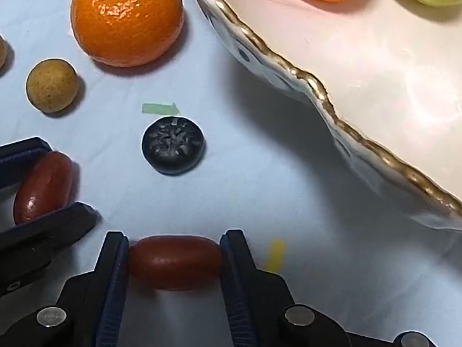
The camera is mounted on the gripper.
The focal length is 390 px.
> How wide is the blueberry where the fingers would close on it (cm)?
2.1 centimeters
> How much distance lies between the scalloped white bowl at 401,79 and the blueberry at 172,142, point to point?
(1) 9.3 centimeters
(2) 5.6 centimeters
(1)
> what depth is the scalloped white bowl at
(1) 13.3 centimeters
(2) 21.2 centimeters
(1)
